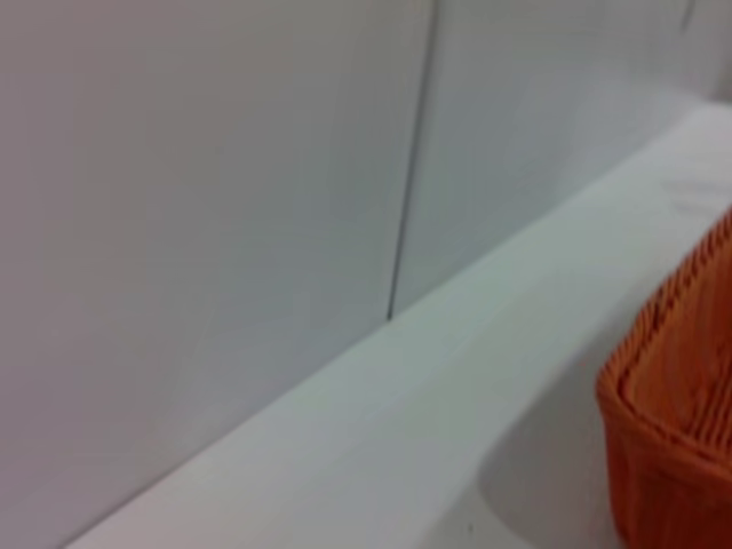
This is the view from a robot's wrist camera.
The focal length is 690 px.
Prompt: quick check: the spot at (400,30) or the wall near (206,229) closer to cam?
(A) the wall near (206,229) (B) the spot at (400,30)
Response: A

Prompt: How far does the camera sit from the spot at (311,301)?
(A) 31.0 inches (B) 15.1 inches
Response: B

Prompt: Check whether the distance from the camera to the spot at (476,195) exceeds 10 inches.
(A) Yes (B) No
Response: A

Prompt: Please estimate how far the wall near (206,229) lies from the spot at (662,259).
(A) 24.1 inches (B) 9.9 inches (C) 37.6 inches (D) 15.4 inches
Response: D

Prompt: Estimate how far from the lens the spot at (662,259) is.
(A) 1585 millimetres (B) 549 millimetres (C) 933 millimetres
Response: B

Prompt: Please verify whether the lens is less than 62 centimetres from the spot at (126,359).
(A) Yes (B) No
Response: A

